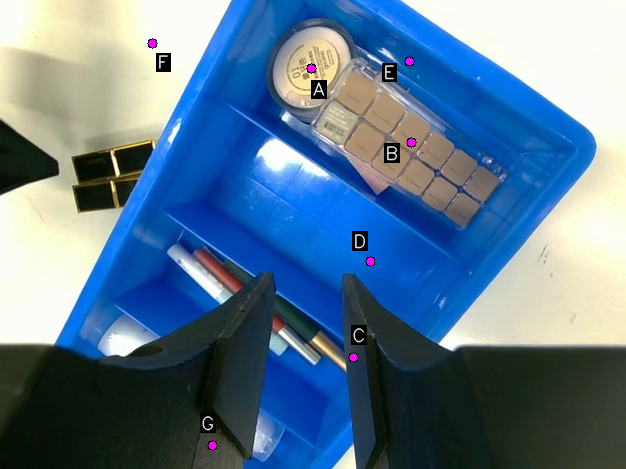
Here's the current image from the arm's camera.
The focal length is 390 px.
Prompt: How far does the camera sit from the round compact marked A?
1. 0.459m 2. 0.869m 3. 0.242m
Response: 3.

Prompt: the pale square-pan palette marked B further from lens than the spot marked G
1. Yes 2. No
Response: 1.

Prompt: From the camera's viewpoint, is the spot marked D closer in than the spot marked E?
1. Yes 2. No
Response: 2.

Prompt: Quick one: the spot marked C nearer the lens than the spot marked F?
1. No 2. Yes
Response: 2.

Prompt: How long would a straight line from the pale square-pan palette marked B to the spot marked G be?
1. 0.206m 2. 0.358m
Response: 1.

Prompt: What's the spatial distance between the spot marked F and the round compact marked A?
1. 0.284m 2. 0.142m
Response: 2.

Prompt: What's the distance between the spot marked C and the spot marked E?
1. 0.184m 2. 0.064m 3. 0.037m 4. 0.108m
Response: 1.

